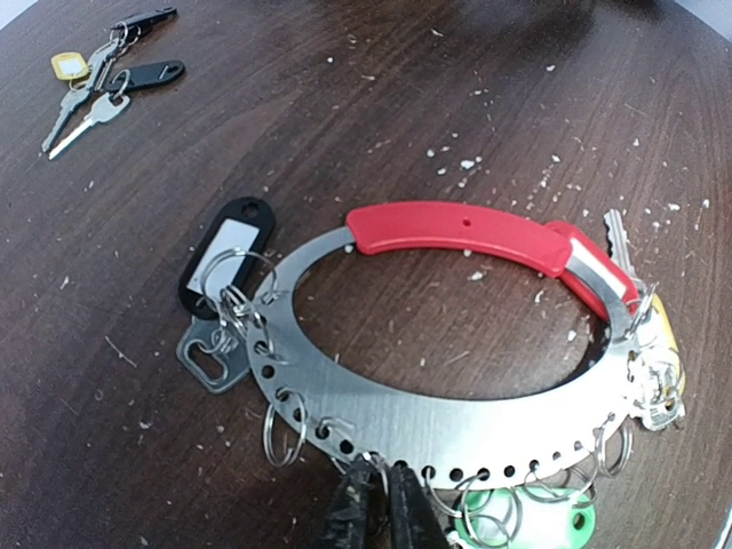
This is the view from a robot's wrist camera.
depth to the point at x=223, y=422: 0.107 meters.
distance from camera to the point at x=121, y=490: 0.095 meters.
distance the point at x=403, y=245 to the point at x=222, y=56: 0.149 meters.
